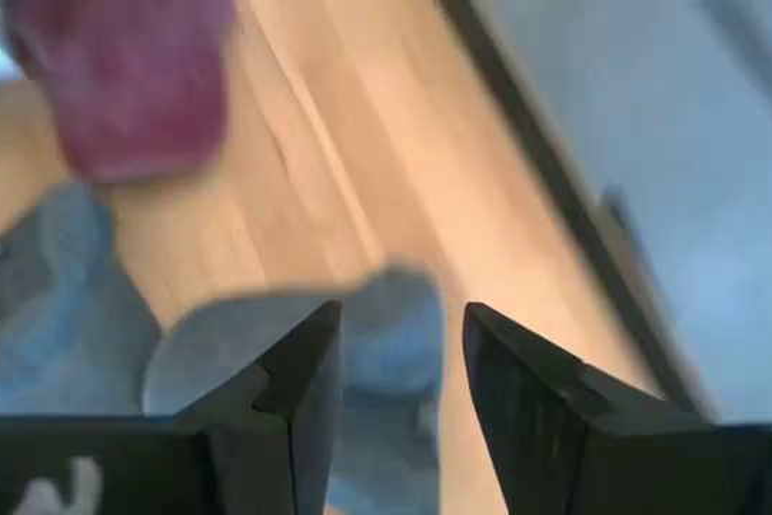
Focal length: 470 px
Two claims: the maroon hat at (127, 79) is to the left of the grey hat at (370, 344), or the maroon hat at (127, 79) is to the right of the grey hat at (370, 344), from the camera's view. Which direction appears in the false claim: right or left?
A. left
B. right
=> B
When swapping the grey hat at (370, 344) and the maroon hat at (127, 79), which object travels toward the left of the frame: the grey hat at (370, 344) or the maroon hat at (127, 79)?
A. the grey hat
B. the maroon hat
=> A
